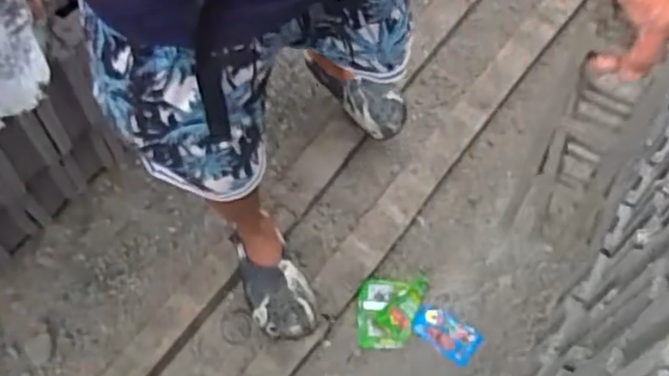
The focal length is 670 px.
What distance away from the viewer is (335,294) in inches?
50.01

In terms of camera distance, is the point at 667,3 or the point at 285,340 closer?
the point at 667,3

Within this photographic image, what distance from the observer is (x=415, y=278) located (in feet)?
4.36

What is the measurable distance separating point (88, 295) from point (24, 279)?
0.446 ft

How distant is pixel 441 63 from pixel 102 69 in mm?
1026

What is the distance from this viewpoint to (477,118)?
143.9 centimetres

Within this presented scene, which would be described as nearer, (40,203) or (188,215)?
(40,203)

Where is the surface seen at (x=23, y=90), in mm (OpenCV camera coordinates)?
(-378, -119, 815)

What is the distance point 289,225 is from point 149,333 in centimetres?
34.4

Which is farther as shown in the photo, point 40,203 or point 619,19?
point 40,203

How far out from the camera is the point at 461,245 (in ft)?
4.51

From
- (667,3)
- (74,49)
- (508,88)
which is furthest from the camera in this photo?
(508,88)

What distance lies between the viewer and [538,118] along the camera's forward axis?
1.51 metres

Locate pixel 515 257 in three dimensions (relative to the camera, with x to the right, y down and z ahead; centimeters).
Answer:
(36.5, 14.1, 136.7)

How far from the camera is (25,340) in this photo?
1.25 meters

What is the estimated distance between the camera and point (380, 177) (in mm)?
1441

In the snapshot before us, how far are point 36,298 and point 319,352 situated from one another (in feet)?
1.83

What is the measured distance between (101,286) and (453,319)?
68.6 cm

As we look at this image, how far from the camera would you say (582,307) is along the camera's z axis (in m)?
1.10

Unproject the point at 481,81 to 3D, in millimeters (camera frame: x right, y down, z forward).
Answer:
(325, -237, 1503)

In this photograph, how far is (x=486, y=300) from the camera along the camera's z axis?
4.337 feet

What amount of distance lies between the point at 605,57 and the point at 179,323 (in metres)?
0.89

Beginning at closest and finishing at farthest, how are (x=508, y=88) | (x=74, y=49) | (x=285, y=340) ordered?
(x=74, y=49) < (x=285, y=340) < (x=508, y=88)
